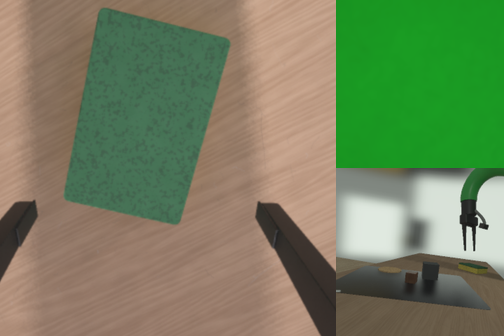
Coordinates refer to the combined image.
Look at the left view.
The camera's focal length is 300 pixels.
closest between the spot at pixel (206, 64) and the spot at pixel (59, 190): The spot at pixel (206, 64)
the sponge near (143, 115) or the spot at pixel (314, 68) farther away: The spot at pixel (314, 68)
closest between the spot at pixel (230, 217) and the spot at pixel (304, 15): The spot at pixel (304, 15)
